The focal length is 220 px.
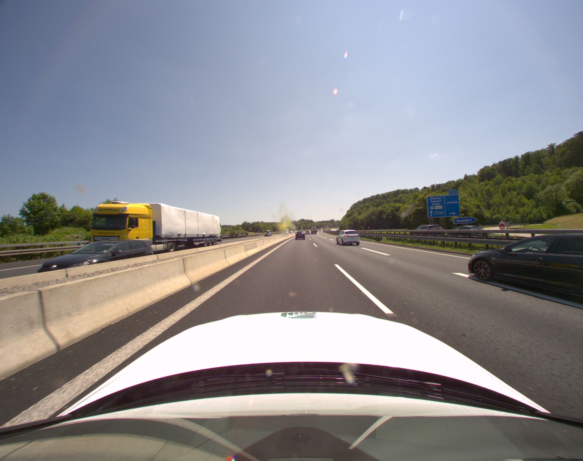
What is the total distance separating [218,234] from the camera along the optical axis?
29756 millimetres

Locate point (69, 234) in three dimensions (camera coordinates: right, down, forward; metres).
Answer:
(-43.60, 1.00, 42.01)

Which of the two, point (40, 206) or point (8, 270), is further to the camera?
point (40, 206)

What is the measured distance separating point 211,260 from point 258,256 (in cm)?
539

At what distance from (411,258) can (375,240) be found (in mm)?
20019

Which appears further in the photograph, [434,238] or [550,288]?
[434,238]

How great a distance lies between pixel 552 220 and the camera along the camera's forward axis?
232 feet

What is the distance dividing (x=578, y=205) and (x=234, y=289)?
418 feet

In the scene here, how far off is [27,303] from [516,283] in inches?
372

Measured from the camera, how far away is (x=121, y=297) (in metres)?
4.08

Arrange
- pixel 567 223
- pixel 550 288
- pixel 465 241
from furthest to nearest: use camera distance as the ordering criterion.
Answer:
pixel 567 223 → pixel 465 241 → pixel 550 288

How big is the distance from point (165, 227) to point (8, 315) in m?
17.7

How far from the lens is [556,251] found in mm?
4787

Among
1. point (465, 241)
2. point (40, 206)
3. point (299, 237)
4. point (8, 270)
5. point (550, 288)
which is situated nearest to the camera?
point (550, 288)

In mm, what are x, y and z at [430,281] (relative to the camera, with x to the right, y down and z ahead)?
(3931, 1510, 6339)

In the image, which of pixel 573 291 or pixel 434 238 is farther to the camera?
pixel 434 238

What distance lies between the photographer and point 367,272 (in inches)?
310

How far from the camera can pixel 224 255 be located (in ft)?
32.1

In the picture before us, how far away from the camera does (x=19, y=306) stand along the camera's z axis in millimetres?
2622

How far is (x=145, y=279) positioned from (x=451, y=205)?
49316 millimetres

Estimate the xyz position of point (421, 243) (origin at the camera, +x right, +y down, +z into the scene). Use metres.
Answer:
(11.33, 1.31, 19.62)

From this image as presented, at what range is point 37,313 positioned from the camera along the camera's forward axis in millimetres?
2771

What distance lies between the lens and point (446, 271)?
7817 millimetres
